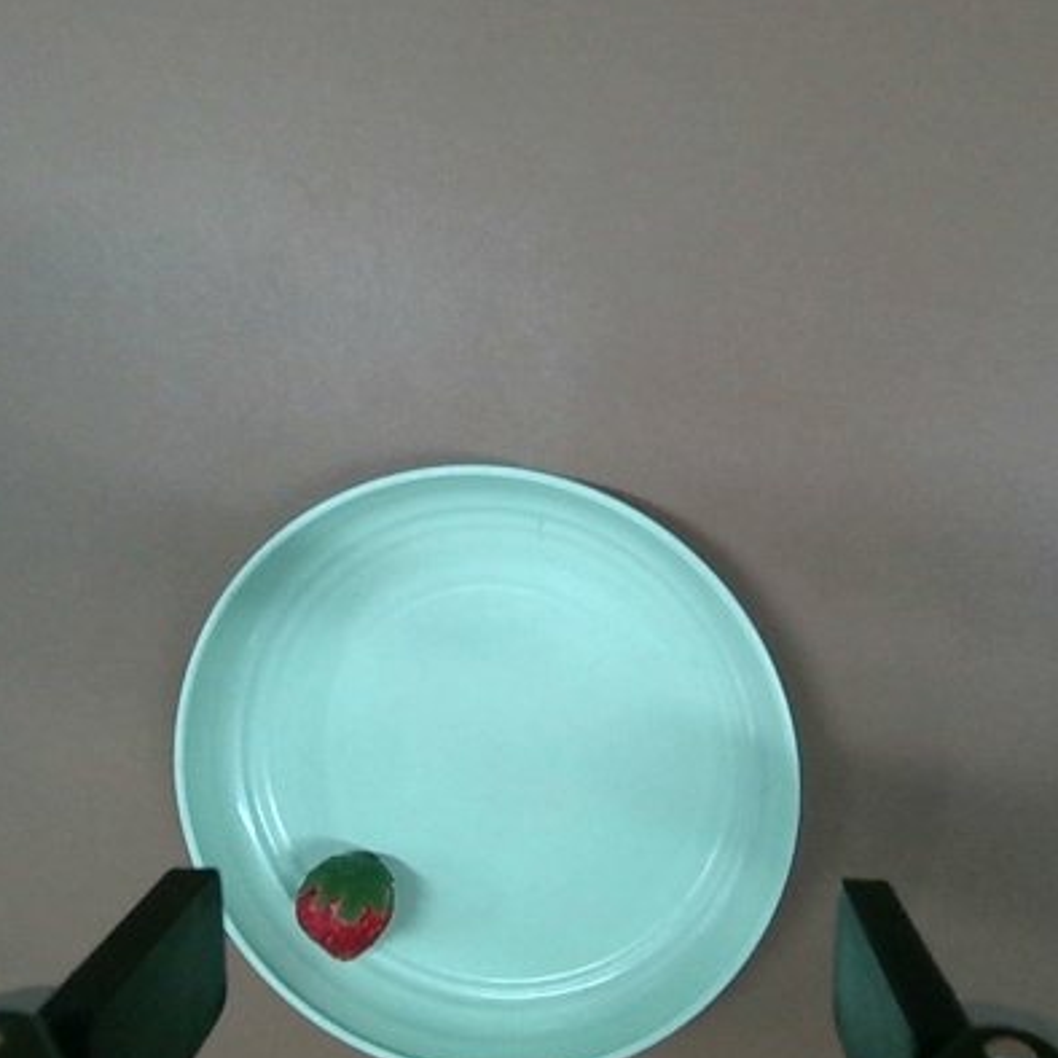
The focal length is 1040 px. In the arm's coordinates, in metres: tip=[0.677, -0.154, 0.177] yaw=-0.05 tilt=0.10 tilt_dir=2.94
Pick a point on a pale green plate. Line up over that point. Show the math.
Pale green plate: at (533, 694)
Spot straight below the gripper: (618, 696)
Offset right in the picture ≈ -0.028 m
Offset up in the picture ≈ 0.001 m
Picture right, in the arm's axes = (cos(yaw), sin(yaw)) = (cos(-0.05), sin(-0.05)) = (0.999, -0.050)
Picture up, in the arm's axes = (-sin(yaw), cos(yaw)) = (0.050, 0.999)
Move = offset right · picture right + offset up · picture up = -0.028 · (0.999, -0.050) + 0.001 · (0.050, 0.999) = (-0.028, 0.002) m
New position = tip + move = (0.677, -0.154) + (-0.028, 0.002) = (0.649, -0.152) m
Distance to move = √((-0.028)² + 0.002²) = 0.028 m
Already lined up (within 0.02 m)? 0.028 ≥ 0.02, so no
